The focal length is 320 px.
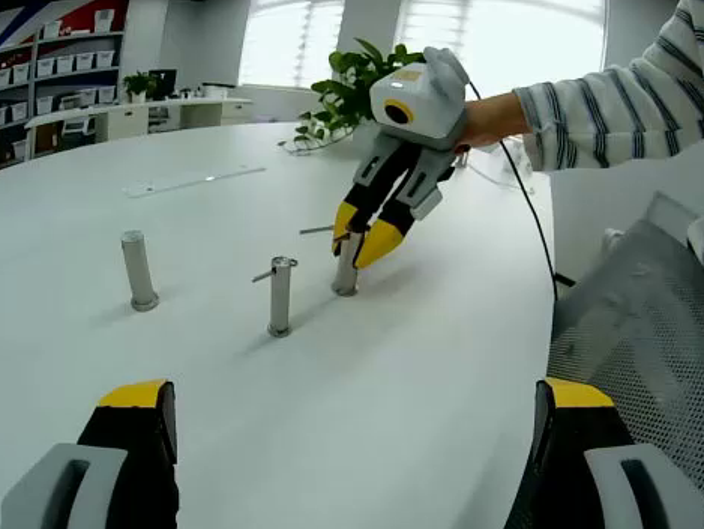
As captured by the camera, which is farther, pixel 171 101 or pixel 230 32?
pixel 230 32

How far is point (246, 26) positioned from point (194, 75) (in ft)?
4.833

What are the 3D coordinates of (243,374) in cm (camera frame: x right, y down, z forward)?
(-7.2, 7.5, 19.6)

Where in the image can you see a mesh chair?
(676,329)

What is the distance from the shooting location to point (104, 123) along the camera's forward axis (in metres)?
1.984

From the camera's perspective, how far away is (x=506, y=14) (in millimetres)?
1664

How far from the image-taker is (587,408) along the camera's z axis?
0.231 ft

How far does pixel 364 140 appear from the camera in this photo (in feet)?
2.822

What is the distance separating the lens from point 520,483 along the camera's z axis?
14.6cm

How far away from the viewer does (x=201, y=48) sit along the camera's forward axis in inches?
148.42

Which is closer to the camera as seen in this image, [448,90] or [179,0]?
[448,90]

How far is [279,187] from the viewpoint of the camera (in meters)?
0.534

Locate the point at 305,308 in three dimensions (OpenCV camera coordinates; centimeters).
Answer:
(-4.0, 3.8, 26.8)

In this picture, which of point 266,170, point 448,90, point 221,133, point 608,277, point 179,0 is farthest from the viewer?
point 179,0

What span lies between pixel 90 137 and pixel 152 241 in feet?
14.074

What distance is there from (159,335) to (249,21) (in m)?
4.502

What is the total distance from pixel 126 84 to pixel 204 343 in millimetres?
3399

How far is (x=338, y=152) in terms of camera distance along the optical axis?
2.882ft
